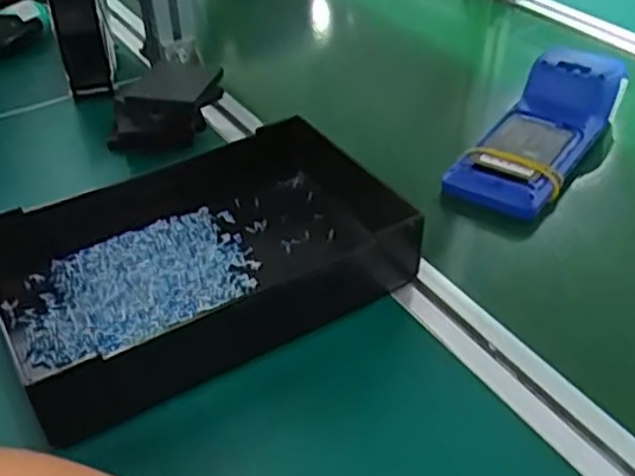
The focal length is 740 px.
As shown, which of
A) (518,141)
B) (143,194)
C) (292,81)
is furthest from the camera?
(292,81)

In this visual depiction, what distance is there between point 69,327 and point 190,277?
0.082 m

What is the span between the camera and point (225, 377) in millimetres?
442

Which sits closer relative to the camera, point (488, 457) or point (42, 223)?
point (488, 457)

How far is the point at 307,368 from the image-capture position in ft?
1.470

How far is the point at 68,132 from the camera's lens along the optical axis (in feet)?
2.308

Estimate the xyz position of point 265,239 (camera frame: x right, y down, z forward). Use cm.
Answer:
(-3.7, 0.1, 53.4)

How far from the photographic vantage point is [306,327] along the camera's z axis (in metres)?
0.466

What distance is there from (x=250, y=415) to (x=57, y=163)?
35.6 centimetres

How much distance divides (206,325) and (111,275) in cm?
11.8

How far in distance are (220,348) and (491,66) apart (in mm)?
743

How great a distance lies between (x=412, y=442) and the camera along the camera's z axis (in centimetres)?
42.0

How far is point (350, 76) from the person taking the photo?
1280mm

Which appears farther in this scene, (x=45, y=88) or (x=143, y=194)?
(x=45, y=88)

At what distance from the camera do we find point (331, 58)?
4.114 feet

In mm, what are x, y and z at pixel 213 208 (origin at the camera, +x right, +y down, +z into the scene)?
(-79, -22, 566)

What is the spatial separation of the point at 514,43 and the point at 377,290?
64.8cm

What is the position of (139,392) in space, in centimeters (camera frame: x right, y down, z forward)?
(-10.1, 8.8, 42.3)

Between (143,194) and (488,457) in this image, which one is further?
(143,194)

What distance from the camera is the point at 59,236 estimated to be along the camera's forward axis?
1.731 feet

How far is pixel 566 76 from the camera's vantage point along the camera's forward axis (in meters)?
0.662

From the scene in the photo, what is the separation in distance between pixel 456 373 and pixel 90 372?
0.207 meters

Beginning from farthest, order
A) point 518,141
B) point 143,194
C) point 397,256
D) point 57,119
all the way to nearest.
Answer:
point 57,119, point 518,141, point 143,194, point 397,256
